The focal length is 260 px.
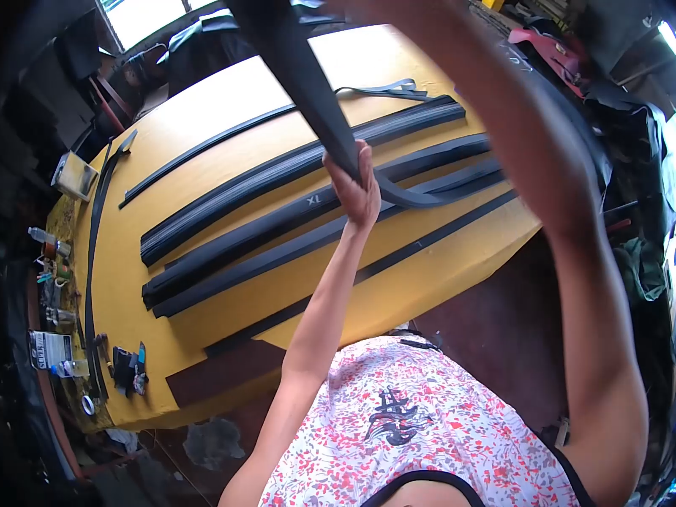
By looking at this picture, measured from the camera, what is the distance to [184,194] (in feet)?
2.428

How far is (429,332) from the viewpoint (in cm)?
138.9

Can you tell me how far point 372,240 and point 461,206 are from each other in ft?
0.910

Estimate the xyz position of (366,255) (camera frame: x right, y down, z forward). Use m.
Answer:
(0.066, 0.005, 0.607)

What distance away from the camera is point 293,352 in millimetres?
355

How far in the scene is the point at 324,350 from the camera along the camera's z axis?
1.204ft

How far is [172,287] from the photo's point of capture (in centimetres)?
59.6

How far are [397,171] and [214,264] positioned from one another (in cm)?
52.3

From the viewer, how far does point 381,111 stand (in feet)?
2.522

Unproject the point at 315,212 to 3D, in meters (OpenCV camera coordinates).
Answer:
(-0.059, -0.104, 0.654)

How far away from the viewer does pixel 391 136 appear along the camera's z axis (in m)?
0.686

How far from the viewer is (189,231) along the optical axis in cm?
67.2

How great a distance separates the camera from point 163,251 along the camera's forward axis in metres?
0.656

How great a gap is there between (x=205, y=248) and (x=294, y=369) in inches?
17.60

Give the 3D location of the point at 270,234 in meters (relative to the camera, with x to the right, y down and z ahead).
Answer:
(-0.169, -0.047, 0.635)

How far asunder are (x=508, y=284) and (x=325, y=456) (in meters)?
1.268
